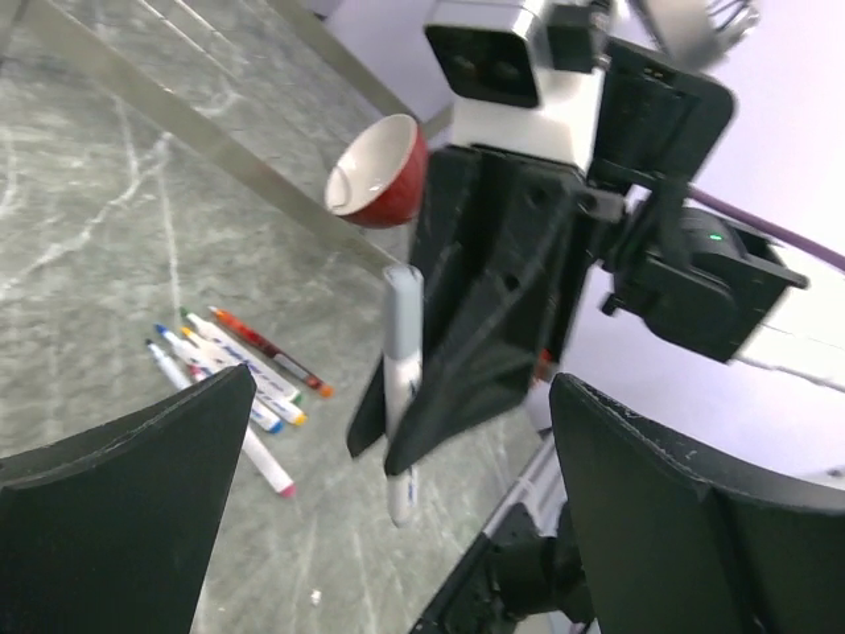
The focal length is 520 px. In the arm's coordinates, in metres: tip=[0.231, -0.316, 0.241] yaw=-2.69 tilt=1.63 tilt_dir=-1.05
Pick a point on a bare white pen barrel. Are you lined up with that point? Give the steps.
Bare white pen barrel: pixel (403, 280)
Spot straight below the gripper: (78, 560)
Offset right in the image: about -0.010 m, after correcting for the viewing angle (in raw pixels, the point is right of the landing spot)
Offset up in the image: about 0.030 m
Image right, in the arm's axes = (cos(yaw), sin(yaw)) = (cos(-2.69), sin(-2.69)) = (-0.900, -0.436)
Image up, in the arm's axes = (-sin(yaw), cos(yaw)) = (0.436, -0.900)
Move = offset right * image right + offset up * image up = -0.010 * (-0.900, -0.436) + 0.030 * (0.436, -0.900) = (0.022, -0.023) m
Target = tip + move = (0.231, -0.316) + (0.022, -0.023) = (0.253, -0.339) m
Distance to move = sqrt(0.022^2 + (-0.023)^2) = 0.032 m
Lined up (within 0.02 m)? 0.032 >= 0.02, so no
